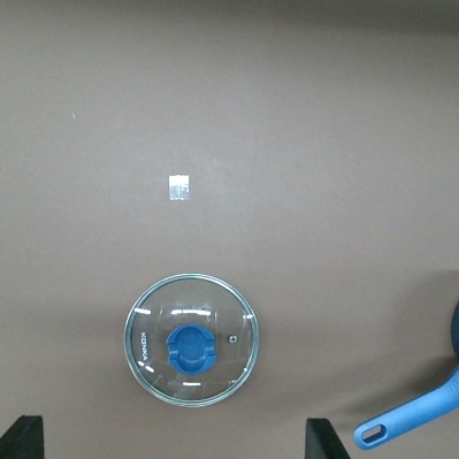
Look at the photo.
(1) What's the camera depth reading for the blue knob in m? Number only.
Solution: 0.543
